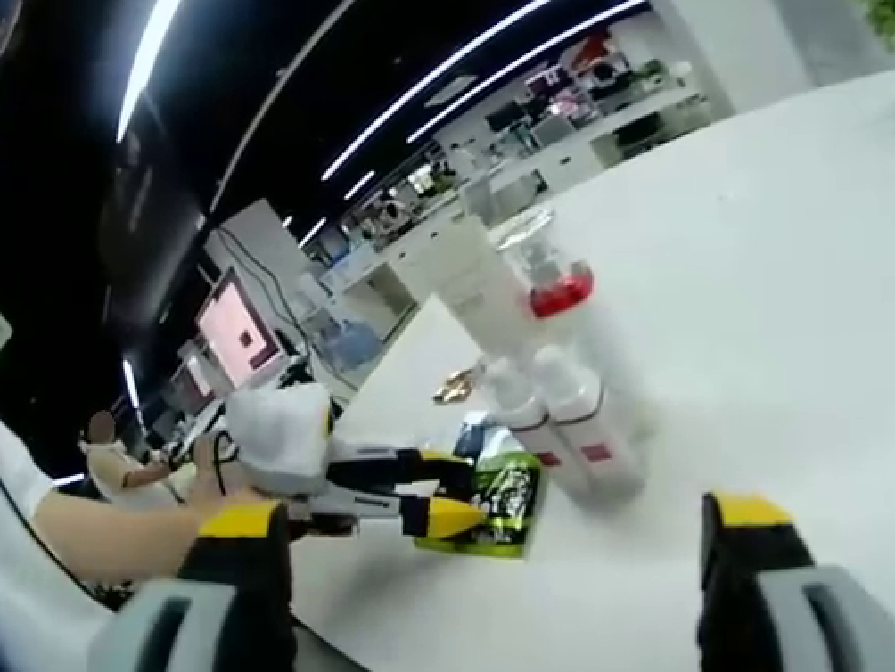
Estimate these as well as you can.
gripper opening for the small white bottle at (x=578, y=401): 3 cm
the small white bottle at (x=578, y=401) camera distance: 18 cm
